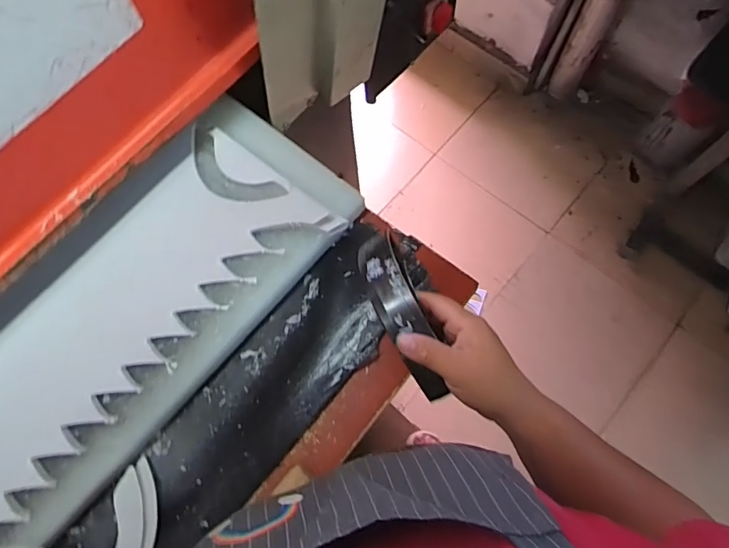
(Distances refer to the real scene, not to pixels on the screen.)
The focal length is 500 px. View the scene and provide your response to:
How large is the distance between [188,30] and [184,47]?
20mm

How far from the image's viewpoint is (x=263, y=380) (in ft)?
2.001

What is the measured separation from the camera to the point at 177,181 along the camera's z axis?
2.529ft

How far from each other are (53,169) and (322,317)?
34.5 centimetres

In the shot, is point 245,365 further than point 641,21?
No

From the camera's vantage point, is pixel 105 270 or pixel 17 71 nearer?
pixel 17 71

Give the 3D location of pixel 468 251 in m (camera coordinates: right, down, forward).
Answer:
(0.372, -0.080, 1.797)

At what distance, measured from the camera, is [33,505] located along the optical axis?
54.1 cm

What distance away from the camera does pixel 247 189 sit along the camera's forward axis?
0.672 m

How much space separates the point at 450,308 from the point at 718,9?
54.80 inches

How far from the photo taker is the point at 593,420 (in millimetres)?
1578

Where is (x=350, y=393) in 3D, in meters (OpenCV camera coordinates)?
(-0.017, 0.141, 0.592)

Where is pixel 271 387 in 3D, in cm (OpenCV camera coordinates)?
(-11.3, 13.7, 60.3)

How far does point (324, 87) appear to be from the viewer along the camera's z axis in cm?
79.7

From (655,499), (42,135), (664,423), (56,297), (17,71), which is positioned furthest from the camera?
(664,423)

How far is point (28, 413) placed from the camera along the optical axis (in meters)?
0.613

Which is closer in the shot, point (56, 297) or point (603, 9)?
point (56, 297)

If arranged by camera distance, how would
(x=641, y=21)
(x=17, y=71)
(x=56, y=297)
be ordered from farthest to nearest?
(x=641, y=21), (x=56, y=297), (x=17, y=71)

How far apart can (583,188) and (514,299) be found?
494mm

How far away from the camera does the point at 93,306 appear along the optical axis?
685mm

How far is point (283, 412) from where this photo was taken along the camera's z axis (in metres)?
0.586

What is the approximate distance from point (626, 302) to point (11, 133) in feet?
4.902

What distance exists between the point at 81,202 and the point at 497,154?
5.229ft
